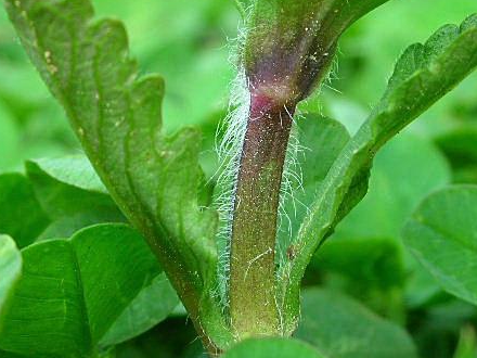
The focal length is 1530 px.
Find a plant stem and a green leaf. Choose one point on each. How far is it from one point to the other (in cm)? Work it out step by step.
Plant stem: pixel (257, 219), depth ≈ 12.6 cm
Green leaf: pixel (124, 137), depth ≈ 11.7 cm
Difference across the image ≈ 1.2 cm
Depth difference = 12.6 − 11.7 = 0.9 cm
Distance = √(difference across the image² + depth difference²) = √(1.2² + 0.9²) = 1.5 cm
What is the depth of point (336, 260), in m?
0.16
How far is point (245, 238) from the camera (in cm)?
12.6
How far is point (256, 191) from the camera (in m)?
0.13
